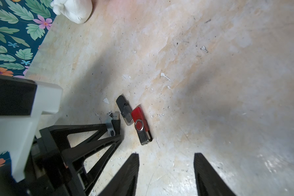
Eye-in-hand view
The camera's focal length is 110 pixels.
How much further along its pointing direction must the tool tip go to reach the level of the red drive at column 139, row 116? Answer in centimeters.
8.5
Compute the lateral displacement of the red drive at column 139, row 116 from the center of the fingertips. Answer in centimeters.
left: 4.0
